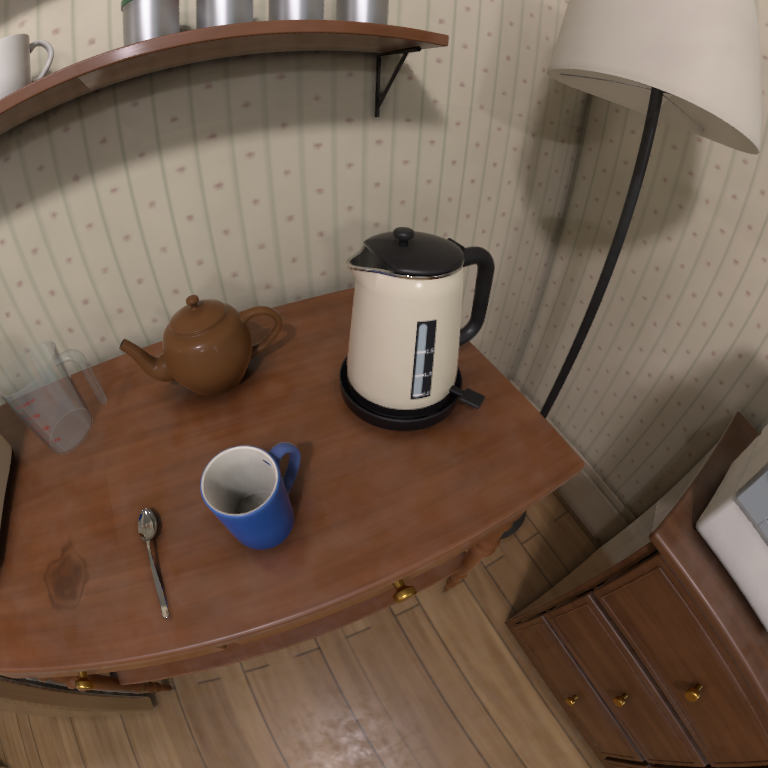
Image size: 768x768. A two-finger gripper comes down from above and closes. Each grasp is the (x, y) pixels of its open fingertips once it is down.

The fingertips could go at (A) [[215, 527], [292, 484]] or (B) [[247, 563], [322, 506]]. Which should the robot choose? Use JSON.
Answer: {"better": "A", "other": "misses"}

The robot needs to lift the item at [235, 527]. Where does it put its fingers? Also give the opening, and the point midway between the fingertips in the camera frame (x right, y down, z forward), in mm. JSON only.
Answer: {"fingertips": [[209, 515], [285, 473]], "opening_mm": 90, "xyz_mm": [-135, 110, 328]}

